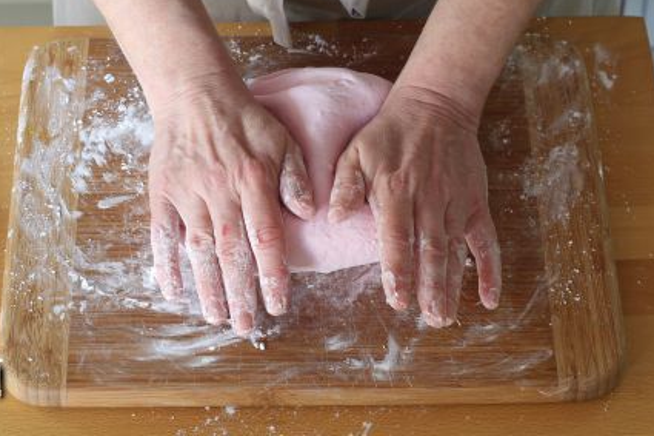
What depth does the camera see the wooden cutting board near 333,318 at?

1295 mm.

